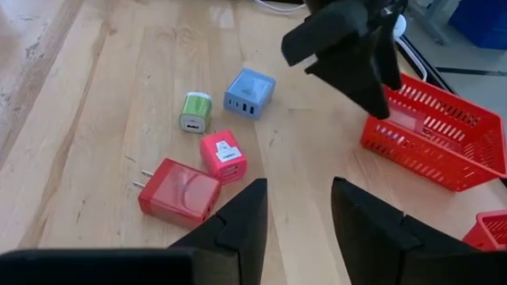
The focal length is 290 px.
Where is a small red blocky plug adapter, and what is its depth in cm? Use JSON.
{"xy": [178, 196], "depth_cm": 23.1}
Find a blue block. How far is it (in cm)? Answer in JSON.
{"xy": [249, 89], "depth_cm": 33.4}
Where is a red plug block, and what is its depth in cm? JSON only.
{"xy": [222, 155], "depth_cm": 25.9}
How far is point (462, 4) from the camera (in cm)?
263.6
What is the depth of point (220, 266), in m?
0.046
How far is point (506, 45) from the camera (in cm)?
263.0
